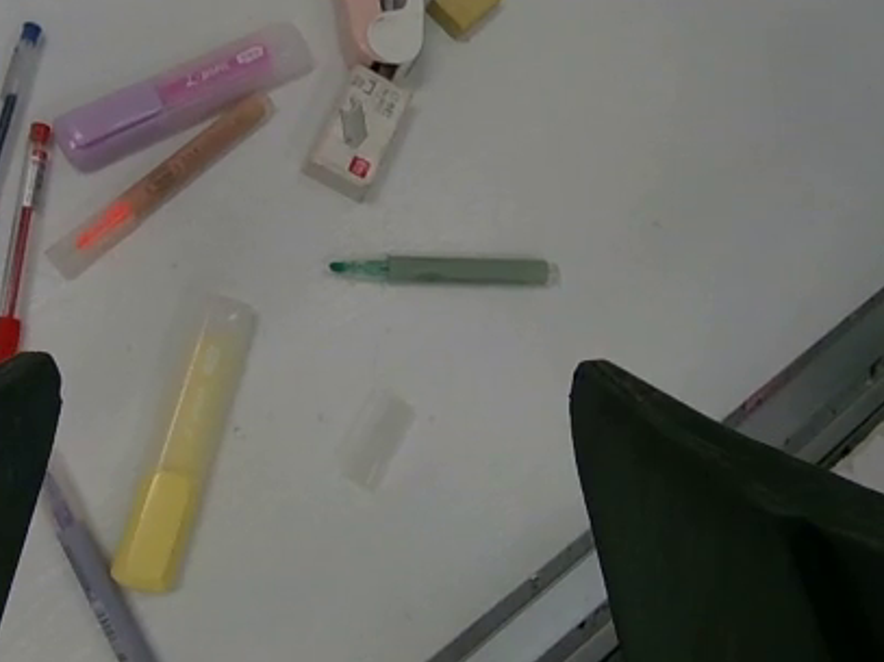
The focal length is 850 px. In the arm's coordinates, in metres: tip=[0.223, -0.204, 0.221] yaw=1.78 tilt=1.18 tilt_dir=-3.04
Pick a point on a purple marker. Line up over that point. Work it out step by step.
Purple marker: pixel (96, 133)
Going straight down, the gripper lands at: (208, 456)
Gap right in the image ≈ -0.052 m
Gap up in the image ≈ 0.130 m
Image right, in the arm's axes = (cos(yaw), sin(yaw)) = (cos(1.78), sin(1.78)) = (-0.208, 0.978)
Image up, in the arm's axes = (-sin(yaw), cos(yaw)) = (-0.978, -0.208)
Move = gap right · image right + gap up · image up = -0.052 · (-0.208, 0.978) + 0.130 · (-0.978, -0.208) = (-0.116, -0.078) m
Goal = tip + move = (0.223, -0.204) + (-0.116, -0.078) = (0.107, -0.282) m
Distance to move = √((-0.116)² + (-0.078)²) = 0.140 m
Lined up before moving (within 0.02 m)? 0.140 ≥ 0.02, so no
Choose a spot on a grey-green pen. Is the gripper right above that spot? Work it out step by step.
Grey-green pen: pixel (396, 268)
Going straight down, the gripper lands at: (208, 456)
Gap right in the image ≈ 0.079 m
Gap up in the image ≈ 0.082 m
Image right, in the arm's axes = (cos(yaw), sin(yaw)) = (cos(1.78), sin(1.78)) = (-0.208, 0.978)
Image up, in the arm's axes = (-sin(yaw), cos(yaw)) = (-0.978, -0.208)
Move = gap right · image right + gap up · image up = 0.079 · (-0.208, 0.978) + 0.082 · (-0.978, -0.208) = (-0.097, 0.060) m
Goal = tip + move = (0.223, -0.204) + (-0.097, 0.060) = (0.126, -0.144) m
Distance to move = √((-0.097)² + 0.060²) = 0.114 m
Lined up (within 0.02 m)? 0.114 ≥ 0.02, so no
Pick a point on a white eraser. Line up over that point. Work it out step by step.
White eraser: pixel (357, 137)
Going straight down, the gripper lands at: (208, 456)
Gap right in the image ≈ 0.058 m
Gap up in the image ≈ 0.138 m
Image right, in the arm's axes = (cos(yaw), sin(yaw)) = (cos(1.78), sin(1.78)) = (-0.208, 0.978)
Image up, in the arm's axes = (-sin(yaw), cos(yaw)) = (-0.978, -0.208)
Move = gap right · image right + gap up · image up = 0.058 · (-0.208, 0.978) + 0.138 · (-0.978, -0.208) = (-0.147, 0.028) m
Goal = tip + move = (0.223, -0.204) + (-0.147, 0.028) = (0.076, -0.176) m
Distance to move = √((-0.147)² + 0.028²) = 0.150 m
Lined up before moving (within 0.02 m)? 0.150 ≥ 0.02, so no
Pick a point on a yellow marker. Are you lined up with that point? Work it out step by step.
Yellow marker: pixel (163, 511)
Going straight down, the gripper lands at: (208, 456)
Gap right in the image ≈ -0.016 m
Gap up in the image ≈ -0.021 m
Image right, in the arm's axes = (cos(yaw), sin(yaw)) = (cos(1.78), sin(1.78)) = (-0.208, 0.978)
Image up, in the arm's axes = (-sin(yaw), cos(yaw)) = (-0.978, -0.208)
Move = gap right · image right + gap up · image up = -0.016 · (-0.208, 0.978) + (-0.021) · (-0.978, -0.208) = (0.024, -0.011) m
Goal = tip + move = (0.223, -0.204) + (0.024, -0.011) = (0.247, -0.215) m
Distance to move = √(0.024² + (-0.011)²) = 0.026 m
Lined up (within 0.02 m)? 0.026 ≥ 0.02, so no
